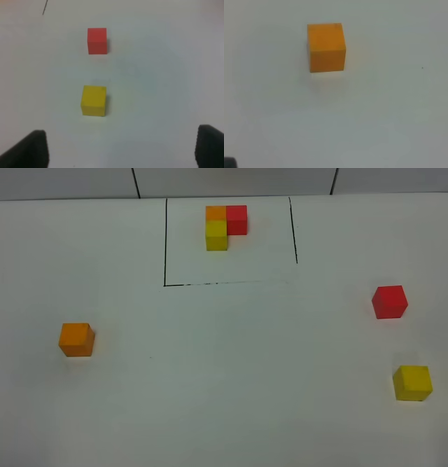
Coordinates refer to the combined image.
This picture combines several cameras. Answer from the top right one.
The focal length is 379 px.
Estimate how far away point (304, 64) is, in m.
0.446
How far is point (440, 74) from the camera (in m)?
0.450
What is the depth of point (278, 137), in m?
0.388
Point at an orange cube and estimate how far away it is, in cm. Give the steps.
Pixel: (327, 47)
Edge pixels: (325, 24), (328, 71)
Apparent span = √((328 - 325)² + (71 - 24)²) = 47 px
Real span ≈ 5.4 cm
Distance = focal length × real span / apparent span = 379 × 5.4 / 47 = 43.5 cm
